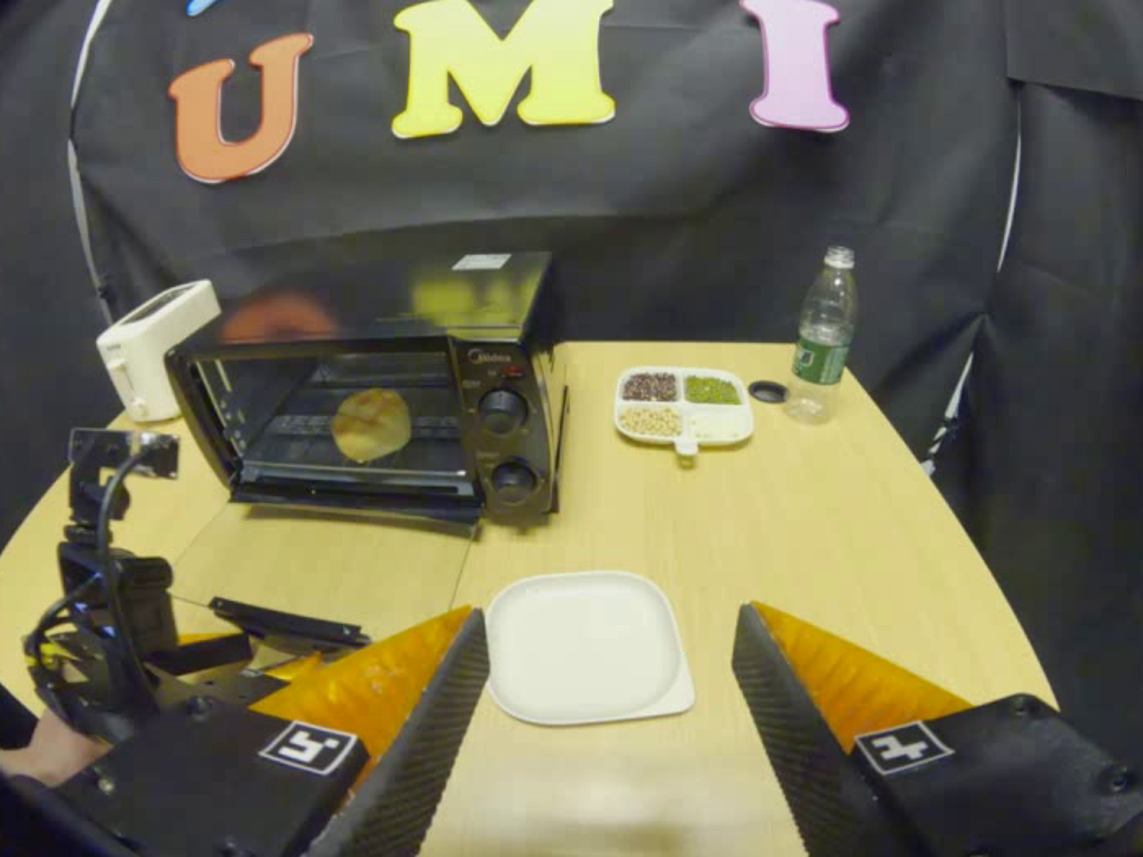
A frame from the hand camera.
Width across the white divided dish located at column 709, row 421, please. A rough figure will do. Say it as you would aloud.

One hundred fifty-five millimetres.

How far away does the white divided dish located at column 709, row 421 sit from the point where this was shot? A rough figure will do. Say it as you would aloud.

Five hundred fifty-eight millimetres.

